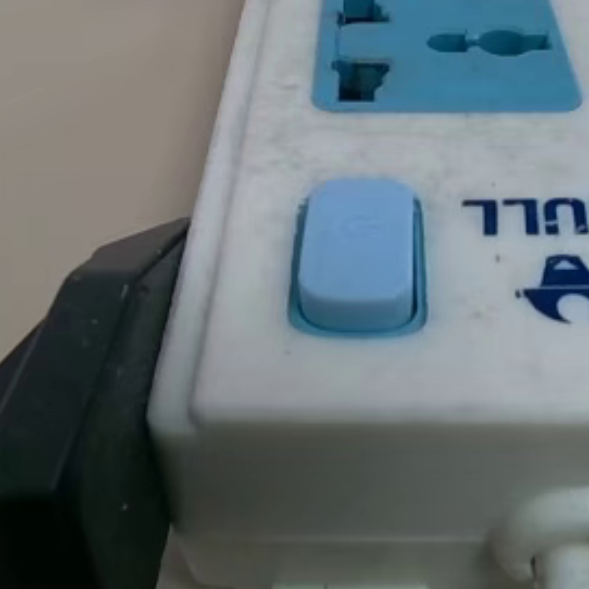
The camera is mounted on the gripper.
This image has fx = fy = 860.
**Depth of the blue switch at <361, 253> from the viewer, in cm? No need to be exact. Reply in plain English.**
Depth: 8 cm.

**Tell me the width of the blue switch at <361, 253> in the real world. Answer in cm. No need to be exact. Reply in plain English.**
It measures about 1 cm.

